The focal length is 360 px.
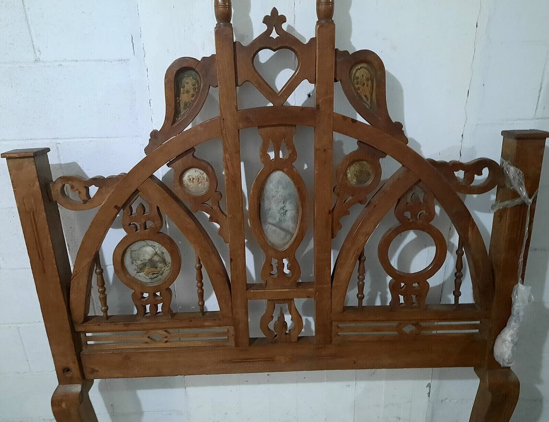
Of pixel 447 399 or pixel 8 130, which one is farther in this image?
pixel 447 399

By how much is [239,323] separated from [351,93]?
558 mm

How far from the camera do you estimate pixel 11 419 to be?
1077 millimetres

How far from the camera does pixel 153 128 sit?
0.85 meters

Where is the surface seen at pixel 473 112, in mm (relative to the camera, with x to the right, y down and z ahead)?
(470, -231, 842)

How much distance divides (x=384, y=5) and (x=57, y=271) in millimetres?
921

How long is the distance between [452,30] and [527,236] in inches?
19.1

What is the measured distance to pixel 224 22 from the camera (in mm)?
667

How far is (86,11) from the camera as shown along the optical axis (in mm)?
778

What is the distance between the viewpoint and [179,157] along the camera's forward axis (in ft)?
2.48

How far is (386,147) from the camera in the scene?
740mm

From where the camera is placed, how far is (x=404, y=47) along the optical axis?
0.80 meters

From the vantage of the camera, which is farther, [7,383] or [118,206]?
[7,383]

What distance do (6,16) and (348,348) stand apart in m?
1.07

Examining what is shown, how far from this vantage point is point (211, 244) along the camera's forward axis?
2.62ft

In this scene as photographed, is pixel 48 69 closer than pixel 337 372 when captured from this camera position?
Yes

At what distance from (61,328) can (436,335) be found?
87 cm

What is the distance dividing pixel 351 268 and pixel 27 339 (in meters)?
0.92

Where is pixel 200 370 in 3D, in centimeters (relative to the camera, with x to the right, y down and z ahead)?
(-18, 38, 85)

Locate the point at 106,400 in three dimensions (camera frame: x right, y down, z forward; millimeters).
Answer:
(-497, 560, 1056)

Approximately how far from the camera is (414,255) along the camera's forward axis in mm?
939
